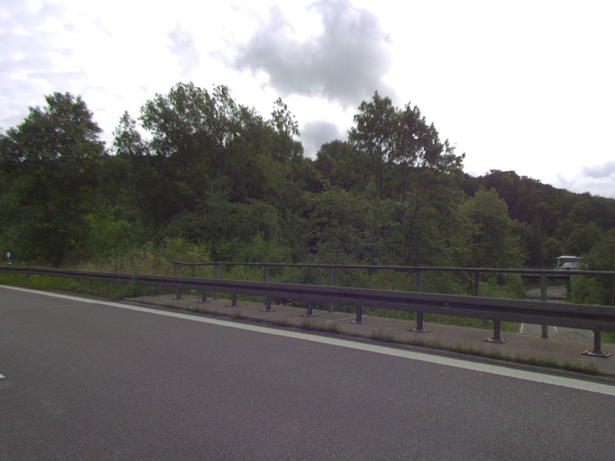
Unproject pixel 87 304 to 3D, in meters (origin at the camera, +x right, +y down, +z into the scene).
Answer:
(-6.39, 2.13, 13.88)

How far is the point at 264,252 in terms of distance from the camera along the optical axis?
2539 centimetres

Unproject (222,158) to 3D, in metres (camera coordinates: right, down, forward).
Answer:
(-6.79, -5.60, 37.74)

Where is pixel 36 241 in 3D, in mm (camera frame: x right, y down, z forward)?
(-18332, 781, 32768)

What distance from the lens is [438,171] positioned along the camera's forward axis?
36.2 meters

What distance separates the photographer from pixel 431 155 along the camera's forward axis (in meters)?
35.4

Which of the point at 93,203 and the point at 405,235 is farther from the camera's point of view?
the point at 405,235

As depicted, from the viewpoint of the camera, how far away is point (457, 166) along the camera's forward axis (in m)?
38.1

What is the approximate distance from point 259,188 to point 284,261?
654 inches

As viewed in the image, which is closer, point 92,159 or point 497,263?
point 92,159

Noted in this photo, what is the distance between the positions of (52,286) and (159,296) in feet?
21.6

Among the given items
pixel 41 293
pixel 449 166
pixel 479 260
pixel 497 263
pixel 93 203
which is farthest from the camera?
pixel 497 263

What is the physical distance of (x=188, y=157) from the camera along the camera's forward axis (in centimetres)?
3808

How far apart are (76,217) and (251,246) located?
15.7 m

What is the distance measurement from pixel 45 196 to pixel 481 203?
135ft

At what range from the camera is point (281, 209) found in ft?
142

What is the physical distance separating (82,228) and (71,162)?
170 inches

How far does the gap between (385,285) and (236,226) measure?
11260mm

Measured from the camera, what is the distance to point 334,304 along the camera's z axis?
8274 mm

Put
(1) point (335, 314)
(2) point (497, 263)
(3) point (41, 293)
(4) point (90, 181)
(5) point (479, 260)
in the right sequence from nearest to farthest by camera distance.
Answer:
(1) point (335, 314), (3) point (41, 293), (4) point (90, 181), (5) point (479, 260), (2) point (497, 263)

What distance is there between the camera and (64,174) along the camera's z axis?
102ft

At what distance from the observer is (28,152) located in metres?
31.5

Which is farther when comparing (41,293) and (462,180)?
(462,180)
